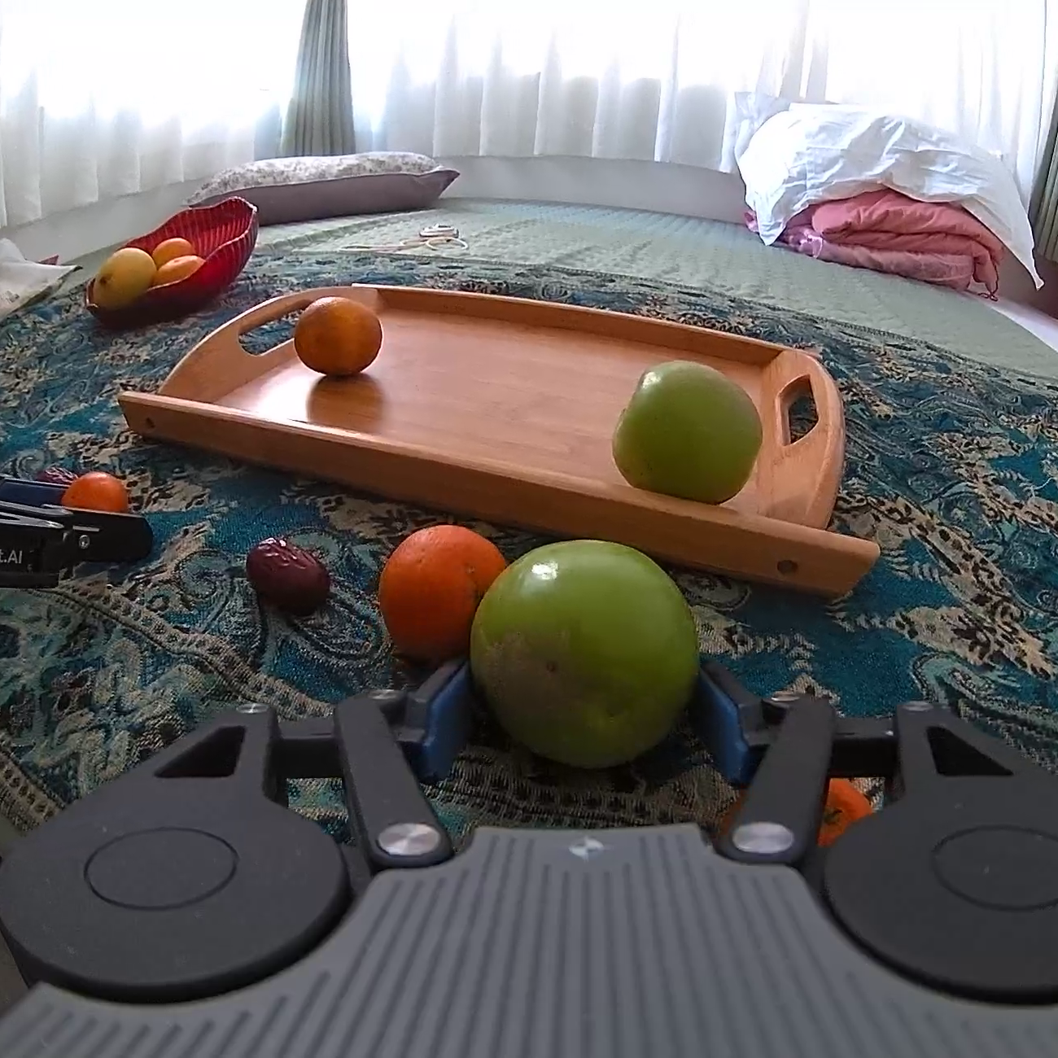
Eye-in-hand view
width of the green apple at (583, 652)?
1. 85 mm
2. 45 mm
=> 2
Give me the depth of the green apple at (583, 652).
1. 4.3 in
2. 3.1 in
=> 1
